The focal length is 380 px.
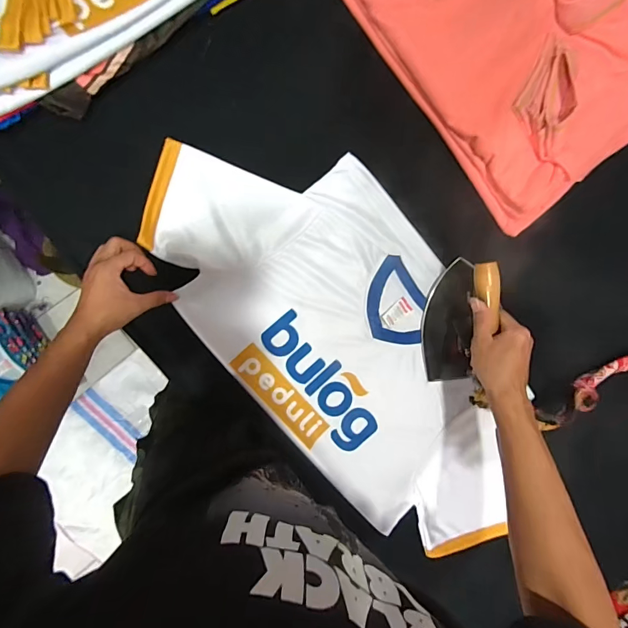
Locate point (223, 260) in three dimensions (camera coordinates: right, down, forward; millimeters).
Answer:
(-137, -80, 576)

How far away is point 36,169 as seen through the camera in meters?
0.568

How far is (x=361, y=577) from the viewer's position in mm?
285

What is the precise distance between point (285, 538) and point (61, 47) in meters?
0.592

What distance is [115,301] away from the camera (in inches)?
19.70

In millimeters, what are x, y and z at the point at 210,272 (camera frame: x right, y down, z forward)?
(-155, -62, 570)

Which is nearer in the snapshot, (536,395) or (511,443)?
(511,443)

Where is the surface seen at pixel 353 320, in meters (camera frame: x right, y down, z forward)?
(0.065, 0.010, 0.620)

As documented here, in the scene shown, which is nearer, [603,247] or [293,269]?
[293,269]

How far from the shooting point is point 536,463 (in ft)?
1.457

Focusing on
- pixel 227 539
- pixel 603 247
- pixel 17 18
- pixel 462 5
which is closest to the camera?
pixel 227 539

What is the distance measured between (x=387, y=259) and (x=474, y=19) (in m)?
0.386

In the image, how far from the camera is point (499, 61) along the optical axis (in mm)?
593

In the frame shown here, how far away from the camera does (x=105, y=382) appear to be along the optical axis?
1284 mm

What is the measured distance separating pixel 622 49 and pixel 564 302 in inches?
15.91

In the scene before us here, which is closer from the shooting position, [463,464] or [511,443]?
[511,443]

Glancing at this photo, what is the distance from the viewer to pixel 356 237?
613 mm

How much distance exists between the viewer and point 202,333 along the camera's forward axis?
0.579 metres

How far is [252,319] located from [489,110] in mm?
492

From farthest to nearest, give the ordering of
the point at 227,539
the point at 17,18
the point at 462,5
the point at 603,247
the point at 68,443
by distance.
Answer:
the point at 68,443, the point at 603,247, the point at 462,5, the point at 17,18, the point at 227,539

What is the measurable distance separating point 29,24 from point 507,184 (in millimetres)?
666

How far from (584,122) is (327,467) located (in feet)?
2.296

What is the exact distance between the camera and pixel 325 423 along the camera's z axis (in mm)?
618
